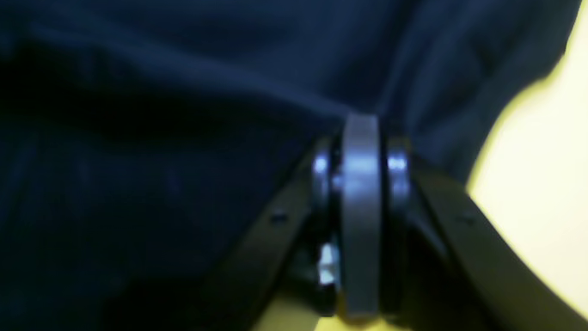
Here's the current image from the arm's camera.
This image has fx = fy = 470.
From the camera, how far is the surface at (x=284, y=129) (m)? Looks like 0.234 m.
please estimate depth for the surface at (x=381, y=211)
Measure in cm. Close to 9.5 cm.
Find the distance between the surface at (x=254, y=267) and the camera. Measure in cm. Around 7.2 cm.
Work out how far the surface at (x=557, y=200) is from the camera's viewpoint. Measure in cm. About 30.7 cm from the camera.
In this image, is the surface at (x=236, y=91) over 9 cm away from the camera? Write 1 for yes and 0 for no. 1
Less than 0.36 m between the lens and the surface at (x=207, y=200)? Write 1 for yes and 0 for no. 1
